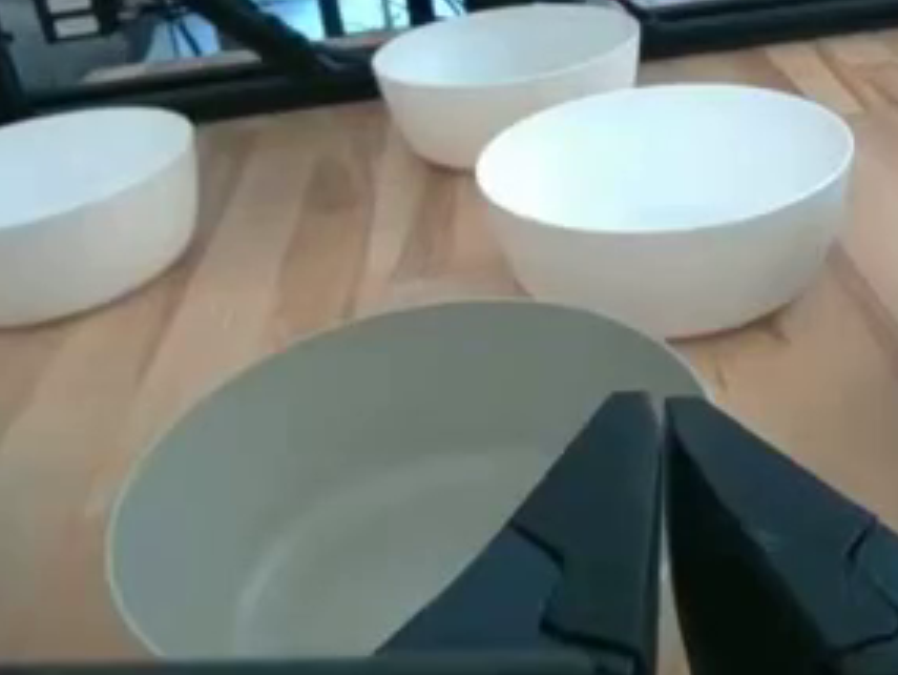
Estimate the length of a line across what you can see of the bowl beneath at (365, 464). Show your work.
True span ≈ 14.9 cm
Edges: (143, 640), (561, 310)
Apparent span = √((561 − 143)² + (640 − 310)²) = 533 px
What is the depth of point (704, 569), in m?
0.088
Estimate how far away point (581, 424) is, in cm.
33.3
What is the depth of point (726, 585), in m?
0.082
